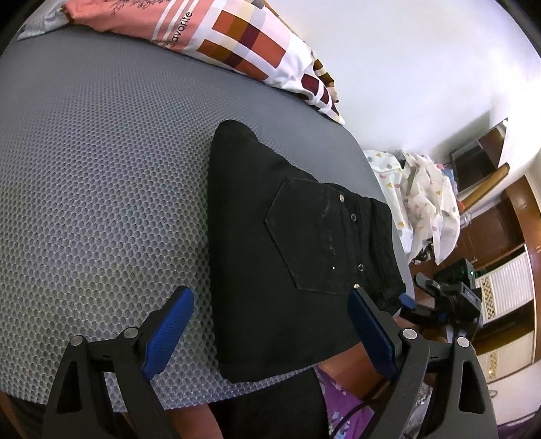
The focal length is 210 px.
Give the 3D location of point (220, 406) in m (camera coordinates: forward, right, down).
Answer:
(0.120, -0.041, 0.152)

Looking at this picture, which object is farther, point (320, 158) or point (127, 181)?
point (320, 158)

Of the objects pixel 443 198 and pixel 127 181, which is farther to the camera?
pixel 443 198

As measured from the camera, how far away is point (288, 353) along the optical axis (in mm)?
135

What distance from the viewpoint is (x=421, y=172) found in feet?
2.737

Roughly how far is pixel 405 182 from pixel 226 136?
1.000 meters

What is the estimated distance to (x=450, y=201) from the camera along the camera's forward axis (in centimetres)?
76.4

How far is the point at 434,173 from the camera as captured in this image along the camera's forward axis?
2.620 feet

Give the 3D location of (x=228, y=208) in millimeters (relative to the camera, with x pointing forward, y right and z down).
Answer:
(161, -32, -8)

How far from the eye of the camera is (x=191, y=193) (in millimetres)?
188

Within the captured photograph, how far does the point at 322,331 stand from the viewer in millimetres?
159

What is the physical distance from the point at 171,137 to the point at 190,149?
0.085ft

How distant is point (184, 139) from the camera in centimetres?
21.1

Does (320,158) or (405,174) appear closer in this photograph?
(320,158)

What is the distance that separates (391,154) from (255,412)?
1219 mm

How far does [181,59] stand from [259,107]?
0.179 meters

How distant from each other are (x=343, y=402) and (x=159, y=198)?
0.303 meters

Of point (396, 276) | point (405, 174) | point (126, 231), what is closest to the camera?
point (126, 231)

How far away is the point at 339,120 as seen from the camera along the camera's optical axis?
623 millimetres

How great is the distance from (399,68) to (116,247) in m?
0.935

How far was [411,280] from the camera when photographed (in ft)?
1.566

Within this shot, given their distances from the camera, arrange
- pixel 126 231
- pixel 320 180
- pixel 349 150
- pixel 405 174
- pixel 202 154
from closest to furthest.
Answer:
pixel 126 231, pixel 202 154, pixel 320 180, pixel 349 150, pixel 405 174

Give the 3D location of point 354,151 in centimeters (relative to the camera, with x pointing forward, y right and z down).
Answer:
(60.0, 25.8, -21.2)
